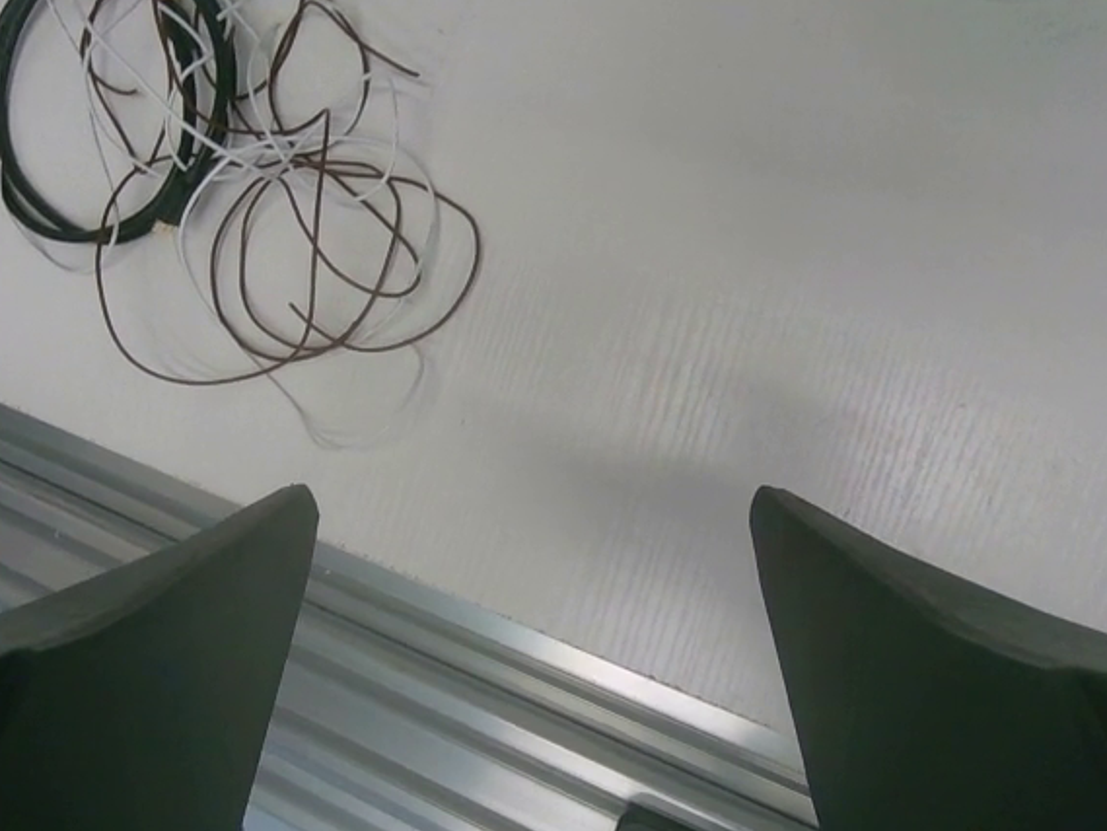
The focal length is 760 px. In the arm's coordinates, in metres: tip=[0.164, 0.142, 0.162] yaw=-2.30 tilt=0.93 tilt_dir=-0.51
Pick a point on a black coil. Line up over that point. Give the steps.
Black coil: pixel (94, 109)
Spot straight below the gripper: (639, 470)
Offset right in the image: about -0.265 m
Offset up in the image: about 0.174 m
Image right, in the arm's axes = (cos(yaw), sin(yaw)) = (cos(-2.30), sin(-2.30)) = (-0.666, -0.746)
Image up, in the arm's axes = (-sin(yaw), cos(yaw)) = (0.746, -0.666)
Move = offset right * image right + offset up * image up = -0.265 * (-0.666, -0.746) + 0.174 * (0.746, -0.666) = (0.306, 0.082) m
New position = tip + move = (0.164, 0.142) + (0.306, 0.082) = (0.470, 0.224) m
Length of the move = sqrt(0.306^2 + 0.082^2) = 0.317 m
Lined up before moving (within 0.02 m)? 0.317 >= 0.02, so no
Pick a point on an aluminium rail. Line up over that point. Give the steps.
Aluminium rail: pixel (415, 664)
Spot straight below the gripper: (639, 470)
Offset right in the image: about -0.097 m
Offset up in the image: about -0.085 m
Image right, in the arm's axes = (cos(yaw), sin(yaw)) = (cos(-2.30), sin(-2.30)) = (-0.666, -0.746)
Image up, in the arm's axes = (-sin(yaw), cos(yaw)) = (0.746, -0.666)
Move = offset right * image right + offset up * image up = -0.097 * (-0.666, -0.746) + (-0.085) * (0.746, -0.666) = (0.001, 0.129) m
New position = tip + move = (0.164, 0.142) + (0.001, 0.129) = (0.165, 0.271) m
Length of the move = sqrt(0.001^2 + 0.129^2) = 0.129 m
Lined up before moving (within 0.02 m)? 0.129 >= 0.02, so no
